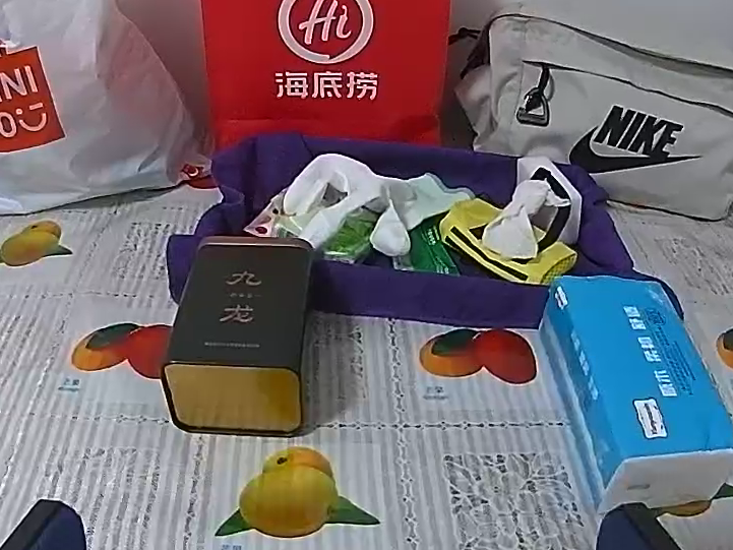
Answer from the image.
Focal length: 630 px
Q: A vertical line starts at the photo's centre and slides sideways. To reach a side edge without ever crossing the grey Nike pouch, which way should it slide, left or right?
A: left
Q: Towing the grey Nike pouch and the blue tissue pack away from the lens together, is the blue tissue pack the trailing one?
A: yes
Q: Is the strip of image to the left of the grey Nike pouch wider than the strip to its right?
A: yes
